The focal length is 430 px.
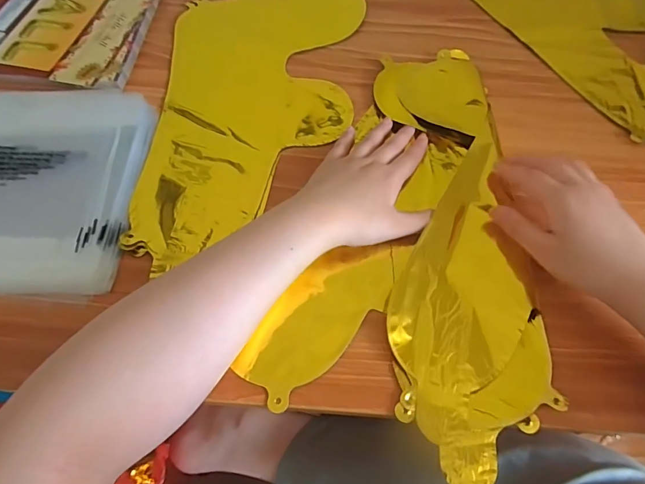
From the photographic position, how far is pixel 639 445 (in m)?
0.888

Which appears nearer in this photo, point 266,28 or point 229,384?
point 229,384

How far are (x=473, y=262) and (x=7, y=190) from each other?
42.1 cm

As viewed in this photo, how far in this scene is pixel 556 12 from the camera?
541 millimetres

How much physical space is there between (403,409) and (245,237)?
17.5cm

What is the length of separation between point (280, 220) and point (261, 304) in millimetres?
66

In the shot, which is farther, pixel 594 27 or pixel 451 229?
pixel 594 27

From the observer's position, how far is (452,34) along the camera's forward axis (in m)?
0.515

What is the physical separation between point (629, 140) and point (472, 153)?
0.184 metres

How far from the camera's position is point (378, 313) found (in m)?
0.353

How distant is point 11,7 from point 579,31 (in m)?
0.682

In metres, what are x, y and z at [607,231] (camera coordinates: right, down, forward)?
(0.215, -0.008, 0.311)

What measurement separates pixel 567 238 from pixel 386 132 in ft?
0.662

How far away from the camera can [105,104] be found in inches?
17.35

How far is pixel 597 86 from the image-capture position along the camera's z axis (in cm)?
47.9

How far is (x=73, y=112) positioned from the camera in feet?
1.439

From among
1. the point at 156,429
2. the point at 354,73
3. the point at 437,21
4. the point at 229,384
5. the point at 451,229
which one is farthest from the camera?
the point at 437,21

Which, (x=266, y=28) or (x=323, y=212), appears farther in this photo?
(x=266, y=28)

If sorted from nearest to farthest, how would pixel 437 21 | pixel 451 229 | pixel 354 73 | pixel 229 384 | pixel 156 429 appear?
pixel 156 429, pixel 229 384, pixel 451 229, pixel 354 73, pixel 437 21

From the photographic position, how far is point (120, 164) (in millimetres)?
415

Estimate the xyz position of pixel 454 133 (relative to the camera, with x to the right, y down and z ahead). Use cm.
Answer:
(13.8, -11.3, 43.6)

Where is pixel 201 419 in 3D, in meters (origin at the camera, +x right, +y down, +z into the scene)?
(-0.139, 0.205, 0.503)

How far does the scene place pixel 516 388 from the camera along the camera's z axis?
1.041ft
